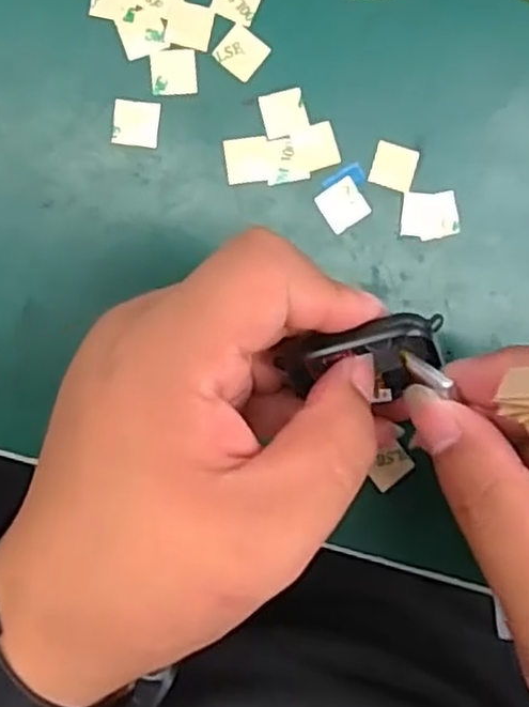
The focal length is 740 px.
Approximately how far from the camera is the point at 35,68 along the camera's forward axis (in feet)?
0.778

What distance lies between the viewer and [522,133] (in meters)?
0.265

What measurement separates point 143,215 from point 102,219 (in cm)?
1.4

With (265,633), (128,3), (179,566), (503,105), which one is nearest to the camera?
(179,566)

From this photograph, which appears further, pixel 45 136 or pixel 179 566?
pixel 45 136

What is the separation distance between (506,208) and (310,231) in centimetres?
7.3

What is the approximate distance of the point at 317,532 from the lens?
0.198 metres

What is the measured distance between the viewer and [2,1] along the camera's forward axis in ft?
0.762

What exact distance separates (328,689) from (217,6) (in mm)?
241

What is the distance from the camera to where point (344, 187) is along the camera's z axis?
10.15 inches

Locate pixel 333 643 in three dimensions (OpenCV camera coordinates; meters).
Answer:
(0.025, 0.104, 0.296)

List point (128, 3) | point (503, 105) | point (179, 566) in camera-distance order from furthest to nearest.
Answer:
point (503, 105) > point (128, 3) > point (179, 566)

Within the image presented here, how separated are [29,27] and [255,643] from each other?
0.759 ft

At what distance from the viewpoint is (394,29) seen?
25.3 cm

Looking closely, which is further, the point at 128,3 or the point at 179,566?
the point at 128,3

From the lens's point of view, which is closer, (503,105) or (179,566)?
(179,566)

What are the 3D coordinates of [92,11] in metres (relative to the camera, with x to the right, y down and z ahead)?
(-0.059, -0.116, 0.236)

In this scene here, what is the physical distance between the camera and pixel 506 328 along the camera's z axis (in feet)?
0.896

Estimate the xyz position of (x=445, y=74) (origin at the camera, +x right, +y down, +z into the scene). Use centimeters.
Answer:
(6.5, -10.1, 25.8)

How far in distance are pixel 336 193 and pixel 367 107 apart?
0.108ft

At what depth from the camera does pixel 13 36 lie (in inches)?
9.25

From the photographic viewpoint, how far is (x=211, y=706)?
271mm

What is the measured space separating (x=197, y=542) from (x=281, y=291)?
2.49 inches
